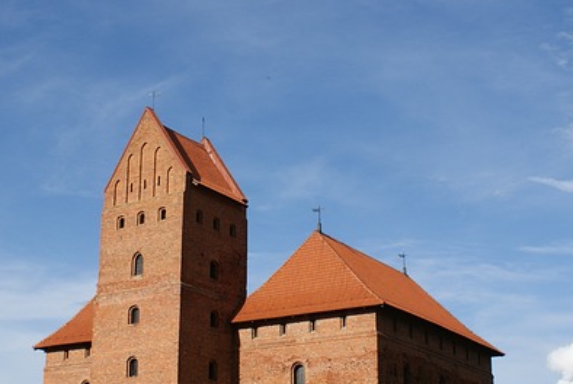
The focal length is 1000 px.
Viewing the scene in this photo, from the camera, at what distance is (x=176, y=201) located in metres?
38.2

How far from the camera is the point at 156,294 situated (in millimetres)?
37493

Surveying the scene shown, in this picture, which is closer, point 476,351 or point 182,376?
point 182,376

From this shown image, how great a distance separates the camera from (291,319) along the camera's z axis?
122 ft

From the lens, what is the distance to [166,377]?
36.0m

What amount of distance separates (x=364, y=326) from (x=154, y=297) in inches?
313

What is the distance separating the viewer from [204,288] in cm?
3825

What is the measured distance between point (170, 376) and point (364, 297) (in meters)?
7.49

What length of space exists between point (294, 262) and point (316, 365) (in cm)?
532

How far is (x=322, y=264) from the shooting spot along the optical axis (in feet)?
129

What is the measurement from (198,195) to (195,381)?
23.7 feet

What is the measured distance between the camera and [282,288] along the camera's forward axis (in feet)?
128

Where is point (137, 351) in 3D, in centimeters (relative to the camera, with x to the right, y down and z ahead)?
(-555, 594, 3720)

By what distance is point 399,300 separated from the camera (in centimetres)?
3873

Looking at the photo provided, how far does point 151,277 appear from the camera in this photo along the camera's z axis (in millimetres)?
37853

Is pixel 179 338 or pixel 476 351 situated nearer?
pixel 179 338

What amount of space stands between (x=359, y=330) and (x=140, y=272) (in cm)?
888

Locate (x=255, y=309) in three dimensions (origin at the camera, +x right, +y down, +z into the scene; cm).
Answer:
(-121, 453, 3881)

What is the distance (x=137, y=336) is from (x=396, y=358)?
9599 millimetres

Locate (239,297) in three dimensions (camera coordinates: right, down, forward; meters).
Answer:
(-1.90, 4.23, 40.16)
